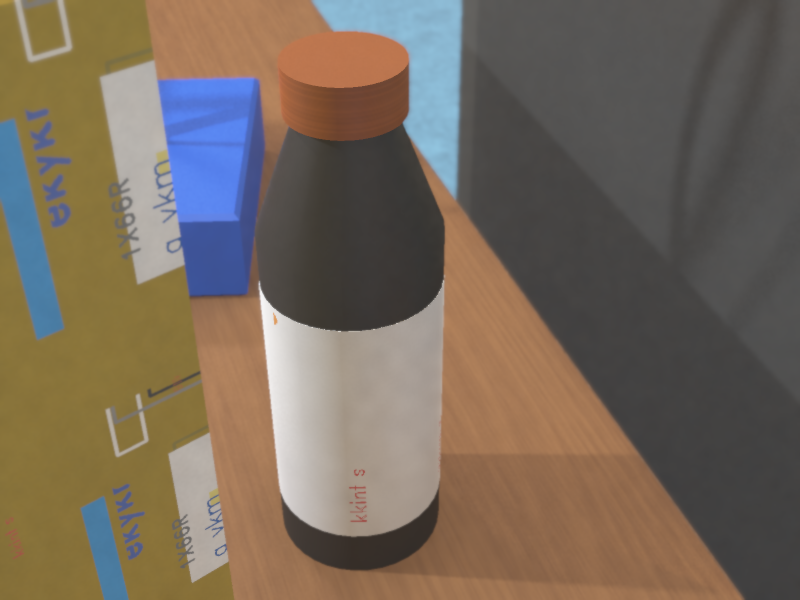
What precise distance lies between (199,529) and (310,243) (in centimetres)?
8.3

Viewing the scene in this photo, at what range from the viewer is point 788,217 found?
1.607 ft

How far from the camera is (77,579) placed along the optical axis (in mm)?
187

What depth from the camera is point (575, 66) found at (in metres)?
0.657

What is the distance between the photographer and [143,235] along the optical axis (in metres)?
0.162

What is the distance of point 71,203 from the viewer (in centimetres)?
15.2

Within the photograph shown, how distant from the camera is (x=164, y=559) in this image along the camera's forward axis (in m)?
0.199

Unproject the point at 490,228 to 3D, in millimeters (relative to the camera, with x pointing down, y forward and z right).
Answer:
(-54, 848, 68)

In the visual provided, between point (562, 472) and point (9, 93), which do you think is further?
point (562, 472)

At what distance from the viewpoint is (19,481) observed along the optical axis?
0.169m

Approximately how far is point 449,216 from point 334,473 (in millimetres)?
196

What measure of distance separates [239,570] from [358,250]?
0.385ft

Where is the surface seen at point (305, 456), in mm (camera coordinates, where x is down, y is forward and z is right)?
(42, 304, -26)

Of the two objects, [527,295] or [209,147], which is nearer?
[209,147]

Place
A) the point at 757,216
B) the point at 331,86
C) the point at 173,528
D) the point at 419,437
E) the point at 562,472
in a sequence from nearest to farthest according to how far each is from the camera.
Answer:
the point at 173,528, the point at 331,86, the point at 419,437, the point at 562,472, the point at 757,216

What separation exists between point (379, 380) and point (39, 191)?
14.6cm

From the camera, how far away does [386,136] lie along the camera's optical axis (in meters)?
0.258
